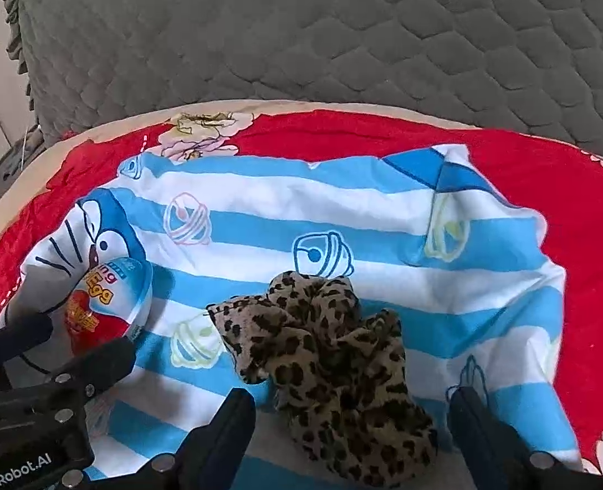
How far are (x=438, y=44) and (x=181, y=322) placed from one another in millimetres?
361

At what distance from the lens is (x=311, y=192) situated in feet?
0.57

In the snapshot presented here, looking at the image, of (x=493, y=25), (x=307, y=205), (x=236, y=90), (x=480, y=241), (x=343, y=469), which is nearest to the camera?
(x=343, y=469)

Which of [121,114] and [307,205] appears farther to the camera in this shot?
[121,114]

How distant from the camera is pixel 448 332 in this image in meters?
0.15

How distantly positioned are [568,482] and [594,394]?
10.1 centimetres

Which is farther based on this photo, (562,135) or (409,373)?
(562,135)

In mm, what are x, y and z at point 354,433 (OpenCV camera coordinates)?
(18, 68, 108)

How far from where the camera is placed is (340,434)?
106mm

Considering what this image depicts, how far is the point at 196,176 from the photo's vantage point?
0.675 feet

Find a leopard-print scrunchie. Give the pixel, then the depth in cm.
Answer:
(330, 364), 11.8 cm

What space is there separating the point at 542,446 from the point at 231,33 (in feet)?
1.55

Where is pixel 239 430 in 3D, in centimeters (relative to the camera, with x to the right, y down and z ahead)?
(-2.1, 5.6, 9.3)

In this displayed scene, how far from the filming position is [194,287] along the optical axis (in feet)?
0.67

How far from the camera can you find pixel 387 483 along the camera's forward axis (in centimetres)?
10.1

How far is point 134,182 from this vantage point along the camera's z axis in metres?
0.22

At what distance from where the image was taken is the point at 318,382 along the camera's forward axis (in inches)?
4.49

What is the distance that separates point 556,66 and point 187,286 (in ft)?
1.37
